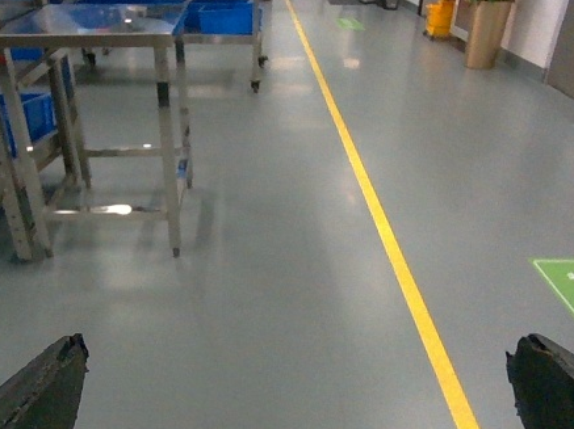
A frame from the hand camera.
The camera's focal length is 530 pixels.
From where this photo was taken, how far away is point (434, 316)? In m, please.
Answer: about 1.68 metres
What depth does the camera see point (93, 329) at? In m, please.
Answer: about 1.55 metres
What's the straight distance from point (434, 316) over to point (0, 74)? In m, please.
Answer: about 1.52 metres
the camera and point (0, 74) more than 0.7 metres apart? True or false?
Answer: true
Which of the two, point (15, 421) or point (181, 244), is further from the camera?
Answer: point (181, 244)
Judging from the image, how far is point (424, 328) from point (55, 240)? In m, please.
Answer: about 1.38 metres
